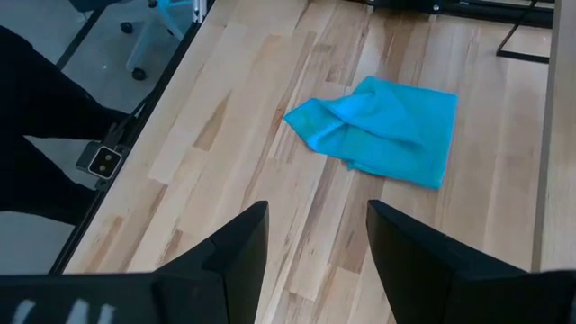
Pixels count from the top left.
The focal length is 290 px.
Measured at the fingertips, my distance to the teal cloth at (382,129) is 33.4 centimetres.
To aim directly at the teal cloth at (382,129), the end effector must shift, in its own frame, down.
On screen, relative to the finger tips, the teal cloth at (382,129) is higher.
